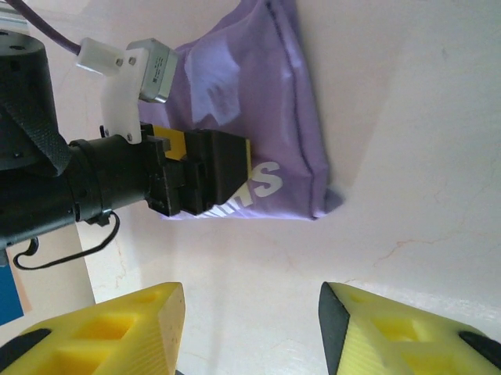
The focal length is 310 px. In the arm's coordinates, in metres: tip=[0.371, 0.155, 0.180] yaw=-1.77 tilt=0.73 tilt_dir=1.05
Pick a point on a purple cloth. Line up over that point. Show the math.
Purple cloth: at (243, 83)
Where the gripper would land: (405, 190)
Gap right in the picture ≈ -0.130 m
Gap up in the picture ≈ 0.075 m
Picture right, in the arm's axes = (cos(yaw), sin(yaw)) = (cos(-1.77), sin(-1.77)) = (-0.198, -0.980)
Picture up, in the arm's axes = (-sin(yaw), cos(yaw)) = (0.980, -0.198)
Move = gap right × picture right + gap up × picture up = -0.130 × (-0.198, -0.980) + 0.075 × (0.980, -0.198) = (0.099, 0.113) m
Goal = tip + move = (0.371, 0.155) + (0.099, 0.113) = (0.470, 0.268) m
Length of the move = √(0.099² + 0.113²) = 0.150 m
Lined up before moving (within 0.02 m)? 0.150 ≥ 0.02, so no
